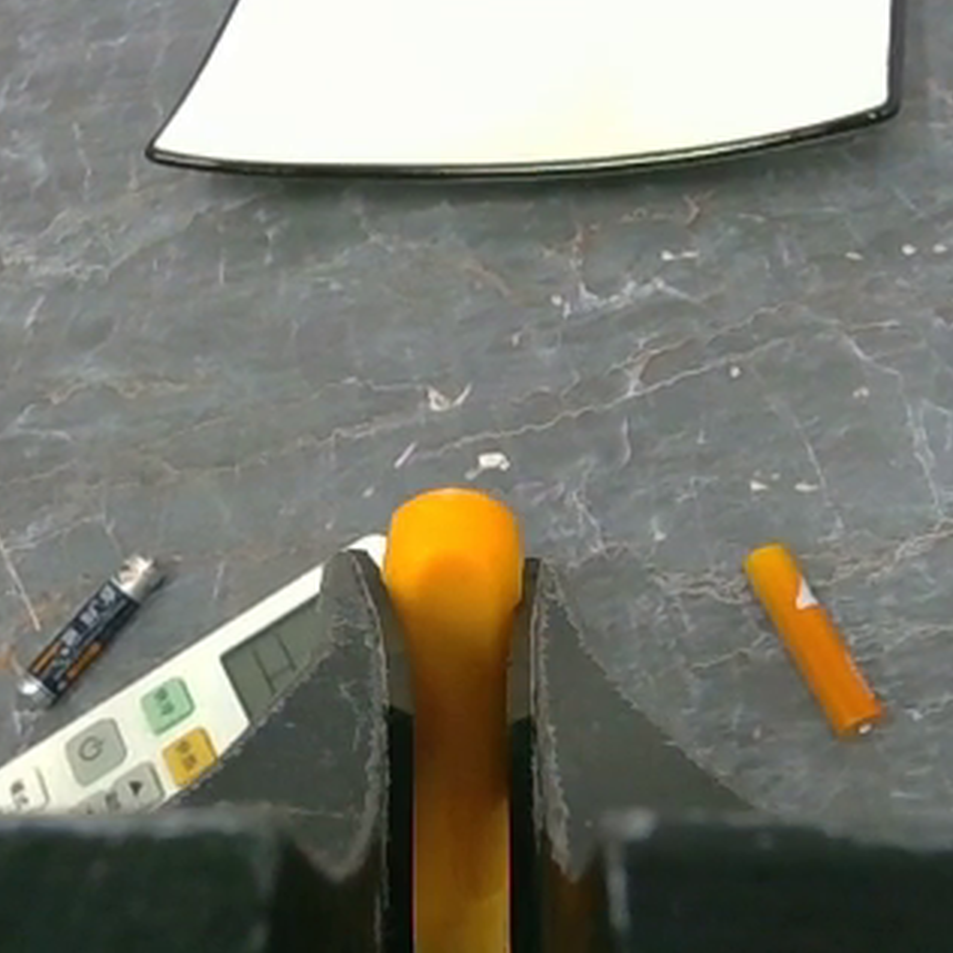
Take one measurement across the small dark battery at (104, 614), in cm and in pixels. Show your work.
Physical span: about 4.4 cm
Opposite edges: (25, 701), (154, 561)
Apparent span = sqrt((154 - 25)^2 + (701 - 561)^2) = 190 px
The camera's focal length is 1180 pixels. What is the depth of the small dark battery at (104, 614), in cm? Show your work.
Depth = focal length * physical span / apparent span = 1180 * 4.4 / 190 = 27.3 cm
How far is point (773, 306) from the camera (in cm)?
29.5
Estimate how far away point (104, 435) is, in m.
0.327
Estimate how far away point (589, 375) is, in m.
0.297
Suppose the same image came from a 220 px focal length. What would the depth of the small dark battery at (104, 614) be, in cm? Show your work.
Depth = focal length * physical span / apparent span = 220 * 4.4 / 190 = 5.1 cm
